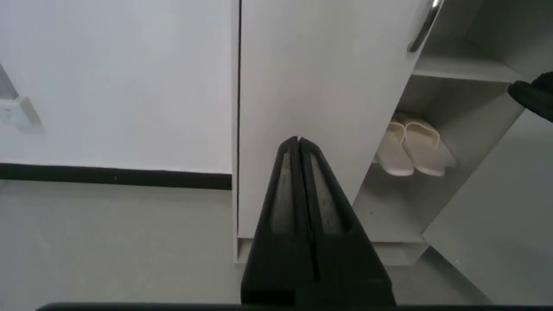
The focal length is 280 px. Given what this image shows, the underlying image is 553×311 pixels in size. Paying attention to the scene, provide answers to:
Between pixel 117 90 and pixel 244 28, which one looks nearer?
pixel 244 28

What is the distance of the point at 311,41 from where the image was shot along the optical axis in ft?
1.316

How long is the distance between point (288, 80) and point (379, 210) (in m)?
0.622

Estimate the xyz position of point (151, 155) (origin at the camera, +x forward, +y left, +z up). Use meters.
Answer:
(0.965, 0.422, 0.010)

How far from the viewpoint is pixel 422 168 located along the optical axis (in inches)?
26.22

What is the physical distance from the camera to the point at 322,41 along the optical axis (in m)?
0.403

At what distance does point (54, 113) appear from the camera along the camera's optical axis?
0.843m

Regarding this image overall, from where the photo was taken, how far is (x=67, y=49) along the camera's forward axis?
0.718 metres

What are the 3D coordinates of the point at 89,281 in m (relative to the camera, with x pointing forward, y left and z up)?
(0.800, 0.531, -0.352)

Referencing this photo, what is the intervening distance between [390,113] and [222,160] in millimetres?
631

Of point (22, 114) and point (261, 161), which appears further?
point (22, 114)

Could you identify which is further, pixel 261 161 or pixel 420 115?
pixel 420 115

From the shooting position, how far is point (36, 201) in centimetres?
96.4

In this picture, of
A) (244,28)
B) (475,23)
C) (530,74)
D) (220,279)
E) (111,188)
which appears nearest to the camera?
(244,28)

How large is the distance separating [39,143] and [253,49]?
2.993 ft

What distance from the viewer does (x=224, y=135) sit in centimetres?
91.3

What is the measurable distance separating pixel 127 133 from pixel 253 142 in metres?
0.577

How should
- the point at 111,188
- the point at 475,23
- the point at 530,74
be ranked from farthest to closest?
1. the point at 111,188
2. the point at 475,23
3. the point at 530,74

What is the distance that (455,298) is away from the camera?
2.775 feet

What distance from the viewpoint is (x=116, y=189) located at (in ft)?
3.357

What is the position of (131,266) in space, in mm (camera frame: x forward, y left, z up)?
(840, 429, -324)

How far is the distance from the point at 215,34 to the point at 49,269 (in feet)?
2.692

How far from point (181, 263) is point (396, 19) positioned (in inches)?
32.89
